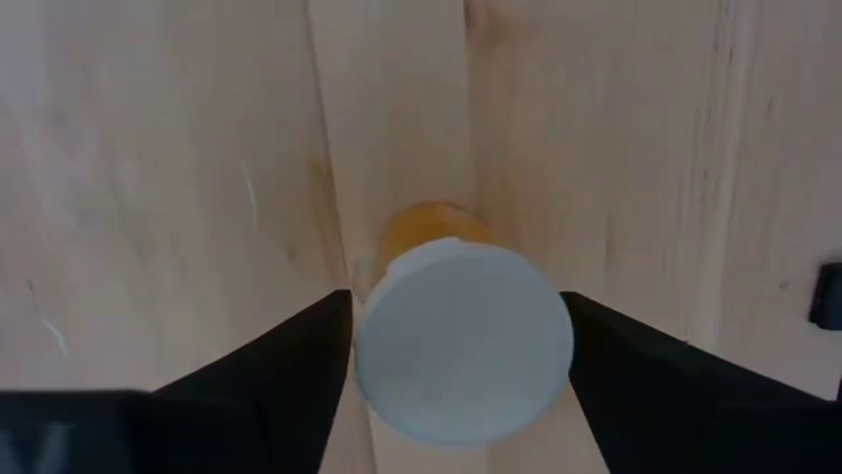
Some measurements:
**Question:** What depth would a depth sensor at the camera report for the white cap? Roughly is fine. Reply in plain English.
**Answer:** Maybe 9 cm.

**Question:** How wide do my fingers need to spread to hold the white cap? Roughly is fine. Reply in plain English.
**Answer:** Probably around 4 cm.

